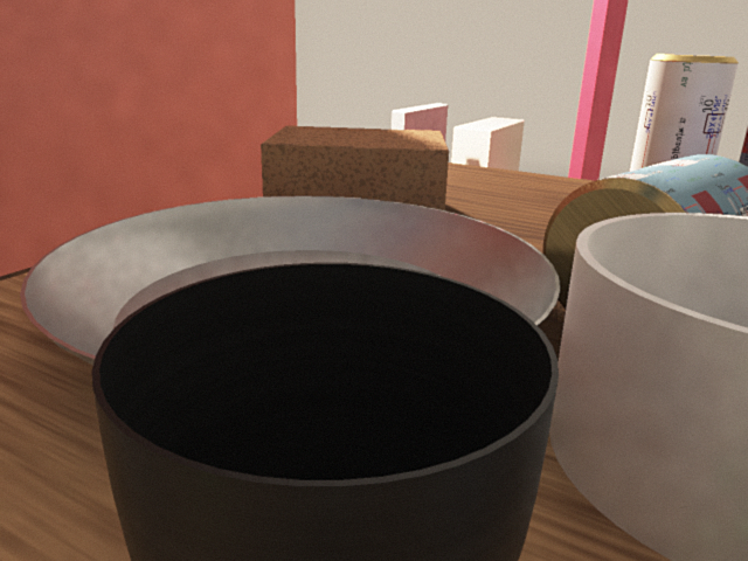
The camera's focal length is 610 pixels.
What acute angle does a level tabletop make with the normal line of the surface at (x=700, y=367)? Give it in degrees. 0°
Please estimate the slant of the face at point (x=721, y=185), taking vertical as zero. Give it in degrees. 57°
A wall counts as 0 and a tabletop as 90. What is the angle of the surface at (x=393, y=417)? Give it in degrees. 10°
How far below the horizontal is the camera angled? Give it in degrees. 21°
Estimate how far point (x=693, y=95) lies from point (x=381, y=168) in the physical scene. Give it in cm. 26.9 cm
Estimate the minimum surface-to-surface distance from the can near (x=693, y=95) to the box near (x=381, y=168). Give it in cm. 17.8 cm
